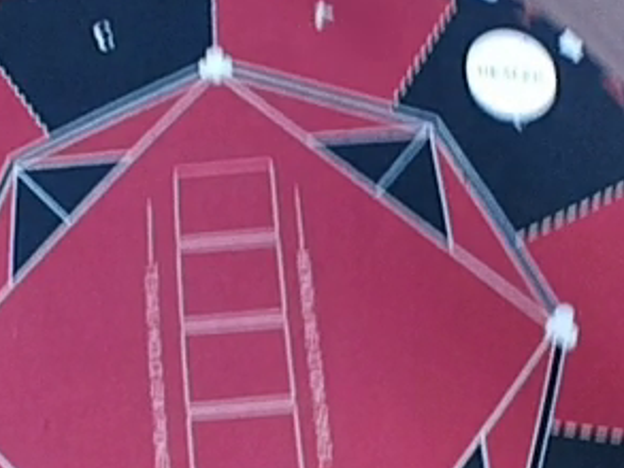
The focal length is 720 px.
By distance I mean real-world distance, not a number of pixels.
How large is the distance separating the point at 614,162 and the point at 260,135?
17.5 cm

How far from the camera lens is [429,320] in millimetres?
311

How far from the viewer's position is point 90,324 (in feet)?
1.01

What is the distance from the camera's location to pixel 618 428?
29.5 centimetres

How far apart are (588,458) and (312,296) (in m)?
0.14

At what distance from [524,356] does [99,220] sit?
201 millimetres

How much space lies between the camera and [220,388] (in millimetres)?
300

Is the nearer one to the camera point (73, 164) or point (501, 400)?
point (501, 400)

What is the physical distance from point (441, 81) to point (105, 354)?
8.11 inches

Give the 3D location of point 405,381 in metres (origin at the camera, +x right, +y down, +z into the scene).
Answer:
(0.039, 0.063, 0.302)

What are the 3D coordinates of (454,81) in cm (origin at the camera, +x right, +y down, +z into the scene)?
(7.1, -7.6, 35.2)

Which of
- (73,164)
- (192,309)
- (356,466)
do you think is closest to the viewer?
(356,466)

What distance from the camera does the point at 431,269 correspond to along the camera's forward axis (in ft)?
1.05

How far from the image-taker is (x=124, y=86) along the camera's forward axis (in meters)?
0.35

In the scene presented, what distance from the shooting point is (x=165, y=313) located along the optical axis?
0.31 meters

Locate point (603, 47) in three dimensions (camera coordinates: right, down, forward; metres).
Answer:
(0.159, -0.101, 0.364)

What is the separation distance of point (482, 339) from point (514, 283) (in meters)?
0.03

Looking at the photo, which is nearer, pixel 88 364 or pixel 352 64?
pixel 88 364

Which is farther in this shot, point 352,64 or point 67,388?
point 352,64

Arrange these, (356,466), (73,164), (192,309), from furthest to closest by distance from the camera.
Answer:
(73,164), (192,309), (356,466)

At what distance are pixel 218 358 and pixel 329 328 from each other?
4.9 cm

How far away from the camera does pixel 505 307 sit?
0.31 metres

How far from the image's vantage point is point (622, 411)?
297 mm
